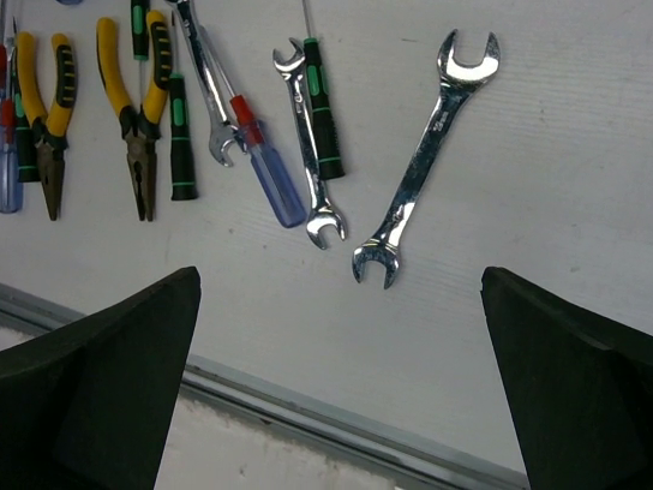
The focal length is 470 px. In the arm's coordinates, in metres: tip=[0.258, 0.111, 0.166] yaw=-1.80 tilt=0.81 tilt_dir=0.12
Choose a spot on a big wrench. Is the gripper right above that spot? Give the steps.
Big wrench: pixel (429, 160)
Where the gripper would land: (429, 216)
Error right in the picture ≈ -0.001 m
Error up in the picture ≈ 0.038 m
Picture right, in the arm's axes = (cos(yaw), sin(yaw)) = (cos(-1.80), sin(-1.80)) = (-0.227, -0.974)
Picture up, in the arm's axes = (-sin(yaw), cos(yaw)) = (0.974, -0.227)
Move = error right × picture right + error up × picture up = -0.001 × (-0.227, -0.974) + 0.038 × (0.974, -0.227) = (0.037, -0.008) m
Target = tip + move = (0.258, 0.111) + (0.037, -0.008) = (0.295, 0.103) m
Distance to move = √(0.037² + (-0.008)²) = 0.038 m
Lined up (within 0.02 m)? 0.038 ≥ 0.02, so no
